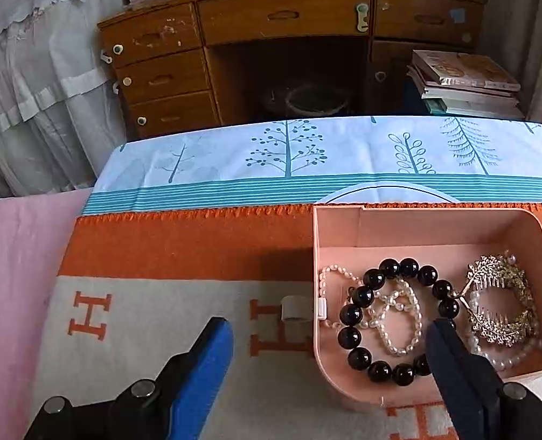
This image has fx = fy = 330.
[INFO] estimated depth of the jewelry tray at (440,227): 22.6 cm.
[INFO] less depth (the gold hair comb at (502,305) vs the blanket at (166,245)): The gold hair comb.
[INFO] 3D distance between the jewelry tray at (440,227) and the gold hair comb at (502,305): 7.9 cm.
[INFO] pixel (382,361) z-depth: 18.6 cm.
[INFO] depth separation pixel (228,280) to pixel (60,131): 77.4 cm.
[INFO] d(the blanket at (166,245), pixel (228,280)): 7.3 cm.
[INFO] pixel (283,239) observed depth: 27.5 cm.
[INFO] camera-nearest of pixel (477,108) and pixel (203,127): Pixel (477,108).
